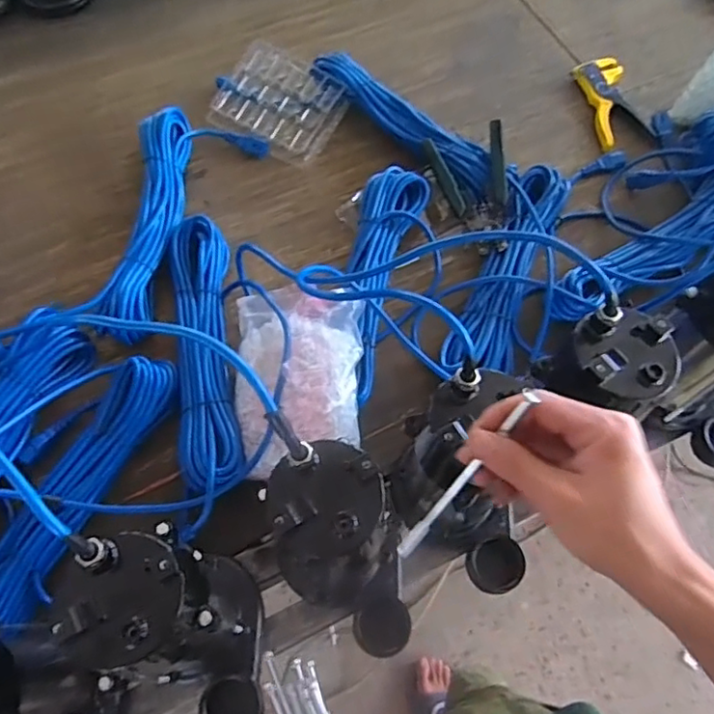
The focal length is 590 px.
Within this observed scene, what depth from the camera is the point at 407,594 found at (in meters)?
1.351

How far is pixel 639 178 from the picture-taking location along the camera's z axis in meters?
0.822

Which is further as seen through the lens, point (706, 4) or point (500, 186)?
point (706, 4)

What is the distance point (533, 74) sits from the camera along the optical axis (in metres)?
0.978

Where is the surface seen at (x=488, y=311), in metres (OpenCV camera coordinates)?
(0.158, -0.055, 0.710)

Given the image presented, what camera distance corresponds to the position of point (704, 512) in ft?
5.092

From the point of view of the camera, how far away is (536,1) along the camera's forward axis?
100.7 cm

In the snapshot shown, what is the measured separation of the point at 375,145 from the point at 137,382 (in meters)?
0.487

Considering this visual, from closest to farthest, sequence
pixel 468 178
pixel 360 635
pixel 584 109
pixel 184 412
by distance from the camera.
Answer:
pixel 360 635
pixel 184 412
pixel 468 178
pixel 584 109

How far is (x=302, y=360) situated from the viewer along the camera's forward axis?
624 millimetres

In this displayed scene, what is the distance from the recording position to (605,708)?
4.250 feet

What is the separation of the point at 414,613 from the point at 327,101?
42.19 inches

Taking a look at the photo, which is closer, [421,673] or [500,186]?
[500,186]

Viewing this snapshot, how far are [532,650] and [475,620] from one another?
0.454 feet

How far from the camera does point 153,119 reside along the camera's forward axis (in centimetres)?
81.1

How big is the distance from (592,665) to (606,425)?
123.1cm

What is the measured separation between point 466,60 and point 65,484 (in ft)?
2.929

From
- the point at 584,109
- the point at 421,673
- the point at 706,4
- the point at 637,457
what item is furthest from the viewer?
the point at 421,673

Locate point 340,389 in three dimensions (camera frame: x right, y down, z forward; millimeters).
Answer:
(-17, 33, 615)

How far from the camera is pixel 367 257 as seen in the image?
2.451 ft

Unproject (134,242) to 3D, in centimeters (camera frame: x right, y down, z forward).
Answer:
(-27.5, -14.2, 73.5)

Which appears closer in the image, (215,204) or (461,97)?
(215,204)

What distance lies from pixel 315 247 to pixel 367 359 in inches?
8.62
